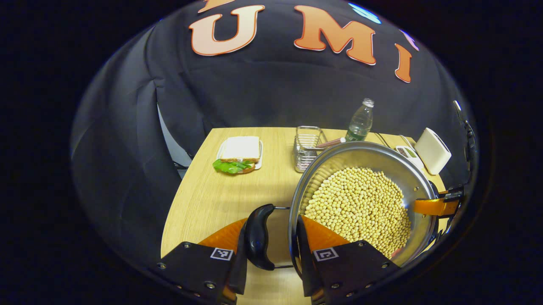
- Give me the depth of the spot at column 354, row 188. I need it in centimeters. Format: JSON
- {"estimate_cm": 18.0}
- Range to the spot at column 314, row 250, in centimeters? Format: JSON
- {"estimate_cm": 6.4}
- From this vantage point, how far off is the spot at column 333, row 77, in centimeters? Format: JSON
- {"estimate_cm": 35.5}
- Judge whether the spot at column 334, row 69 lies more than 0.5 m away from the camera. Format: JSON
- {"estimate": false}
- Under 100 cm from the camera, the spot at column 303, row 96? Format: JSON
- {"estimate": true}
